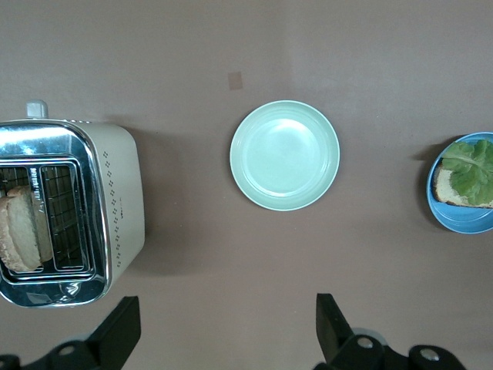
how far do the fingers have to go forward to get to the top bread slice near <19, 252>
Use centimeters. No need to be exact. 18 centimeters
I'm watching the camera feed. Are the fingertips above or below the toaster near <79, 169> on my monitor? below
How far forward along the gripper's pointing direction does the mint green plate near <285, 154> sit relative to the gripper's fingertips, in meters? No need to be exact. 0.40 meters
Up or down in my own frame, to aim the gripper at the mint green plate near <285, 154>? up
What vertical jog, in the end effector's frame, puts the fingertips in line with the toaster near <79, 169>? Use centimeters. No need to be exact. 7 centimeters up
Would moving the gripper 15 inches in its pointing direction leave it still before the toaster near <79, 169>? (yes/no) no
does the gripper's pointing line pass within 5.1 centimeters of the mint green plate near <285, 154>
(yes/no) no
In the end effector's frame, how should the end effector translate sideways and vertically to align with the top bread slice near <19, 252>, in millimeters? 262 millimeters left and 30 millimeters down
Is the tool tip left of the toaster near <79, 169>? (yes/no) no
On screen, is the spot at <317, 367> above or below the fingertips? below
